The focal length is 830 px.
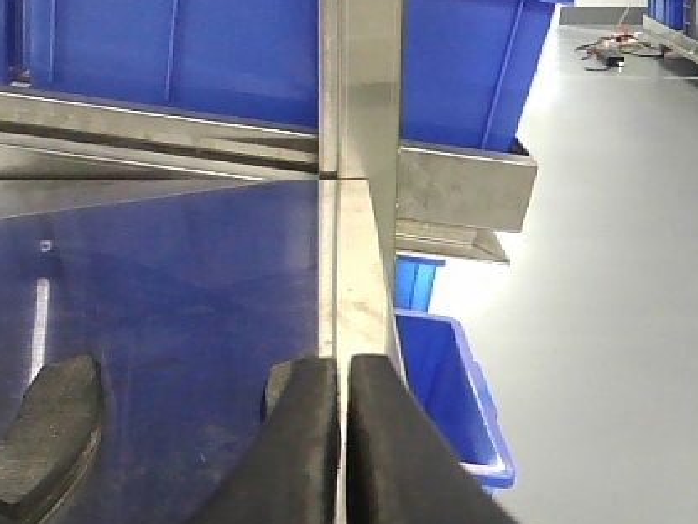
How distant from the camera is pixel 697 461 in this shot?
1551 mm

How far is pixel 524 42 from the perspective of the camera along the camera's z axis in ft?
2.275

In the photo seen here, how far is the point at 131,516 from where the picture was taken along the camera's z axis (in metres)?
0.323

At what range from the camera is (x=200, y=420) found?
37.3 cm

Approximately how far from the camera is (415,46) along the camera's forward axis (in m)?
0.691

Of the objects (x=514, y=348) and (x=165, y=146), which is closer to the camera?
(x=165, y=146)

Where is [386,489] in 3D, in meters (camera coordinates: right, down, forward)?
(0.004, 0.023, 0.086)

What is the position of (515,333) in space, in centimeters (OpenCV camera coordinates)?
(38.0, 16.2, 190.9)

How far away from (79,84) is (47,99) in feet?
0.152

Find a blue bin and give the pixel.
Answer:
[452, 395]

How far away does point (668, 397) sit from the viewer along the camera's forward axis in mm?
1717

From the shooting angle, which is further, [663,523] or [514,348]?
[514,348]

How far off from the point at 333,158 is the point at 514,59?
18.9cm

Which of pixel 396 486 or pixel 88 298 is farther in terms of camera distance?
pixel 88 298

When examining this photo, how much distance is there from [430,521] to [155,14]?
0.655m

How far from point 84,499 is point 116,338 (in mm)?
115

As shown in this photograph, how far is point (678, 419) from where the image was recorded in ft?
5.428

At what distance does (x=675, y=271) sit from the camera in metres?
2.180
